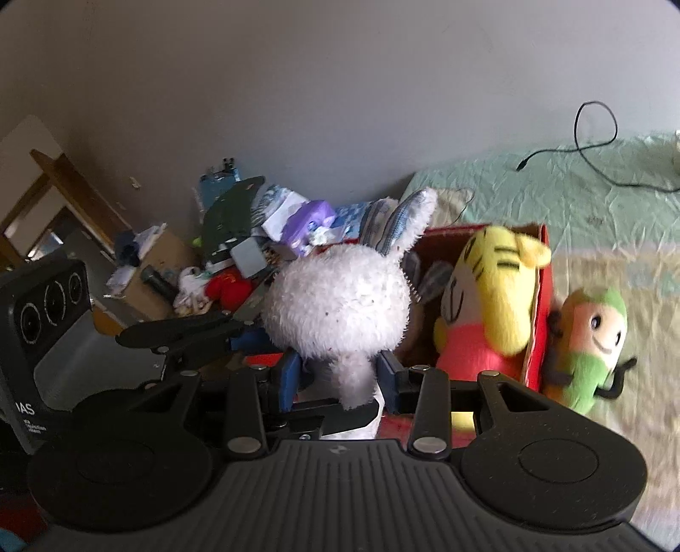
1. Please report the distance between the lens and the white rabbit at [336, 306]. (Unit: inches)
5.2
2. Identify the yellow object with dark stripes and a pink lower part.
It is a plush toy that looks like a tiger.
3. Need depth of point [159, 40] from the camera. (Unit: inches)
25.2
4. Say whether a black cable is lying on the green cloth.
Yes, there is one.
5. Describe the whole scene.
A black gripper is holding a fluffy white plush toy in front of a red box with other soft toys in and beside it. A pile of assorted items lies behind on the left, and a light green and beige cloth covers the surface on the right. A plain pale wall fills the background.
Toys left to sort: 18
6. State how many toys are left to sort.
18 toys.
